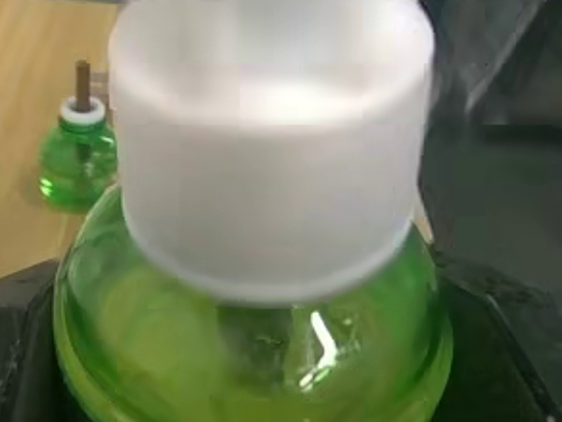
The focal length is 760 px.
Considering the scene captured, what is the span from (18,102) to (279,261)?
422 mm

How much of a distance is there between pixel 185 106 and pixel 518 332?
0.125ft

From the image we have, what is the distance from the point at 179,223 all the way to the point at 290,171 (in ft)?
0.034

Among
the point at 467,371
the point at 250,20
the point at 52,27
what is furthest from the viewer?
the point at 52,27

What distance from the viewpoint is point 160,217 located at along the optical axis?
6.2 cm

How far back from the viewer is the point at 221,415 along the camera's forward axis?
0.218ft

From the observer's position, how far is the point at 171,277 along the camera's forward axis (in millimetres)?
65

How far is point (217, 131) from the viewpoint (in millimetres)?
56

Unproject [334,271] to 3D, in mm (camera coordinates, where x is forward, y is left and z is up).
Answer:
(64, -4, -5)

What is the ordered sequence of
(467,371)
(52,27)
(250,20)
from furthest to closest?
1. (52,27)
2. (467,371)
3. (250,20)

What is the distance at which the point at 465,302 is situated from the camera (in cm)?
7.9

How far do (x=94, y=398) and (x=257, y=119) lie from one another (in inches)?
1.26

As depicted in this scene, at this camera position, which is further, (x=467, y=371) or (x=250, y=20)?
(x=467, y=371)

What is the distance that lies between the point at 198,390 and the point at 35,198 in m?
0.338

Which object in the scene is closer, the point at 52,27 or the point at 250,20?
the point at 250,20

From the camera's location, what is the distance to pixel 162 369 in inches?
2.64

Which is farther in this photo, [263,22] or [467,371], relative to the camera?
[467,371]

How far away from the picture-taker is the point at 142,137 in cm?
5.9

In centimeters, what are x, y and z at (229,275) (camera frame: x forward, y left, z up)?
(6.2, 0.4, -0.5)

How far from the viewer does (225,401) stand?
0.218 feet

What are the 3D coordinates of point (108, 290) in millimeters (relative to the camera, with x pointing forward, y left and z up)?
(70, 16, -7)

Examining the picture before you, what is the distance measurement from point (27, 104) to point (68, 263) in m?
0.397

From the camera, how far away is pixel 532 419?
6.7cm
